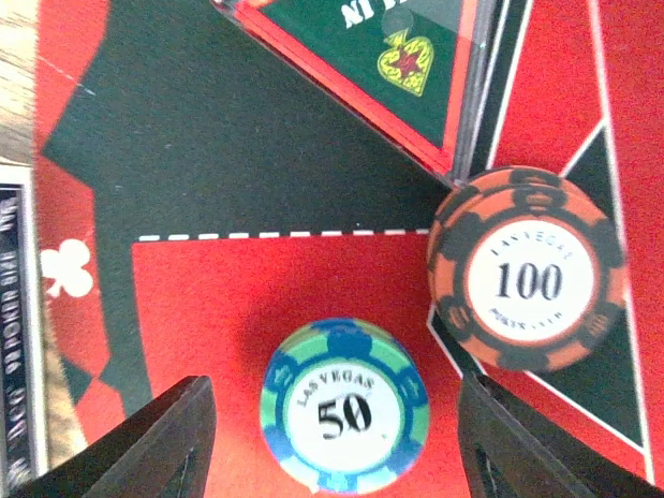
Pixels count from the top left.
The camera's distance to pixel (501, 312) comes out to 9 cm.
Measured from the camera, the closer of pixel (136, 428) and pixel (659, 290) is pixel (136, 428).
From pixel (449, 449) to pixel (136, 428) it is 8 cm.
As the crow flies, pixel (501, 312) to pixel (659, 290) is 4 cm.
Looking through the camera, pixel (449, 449) is about 11 cm away.
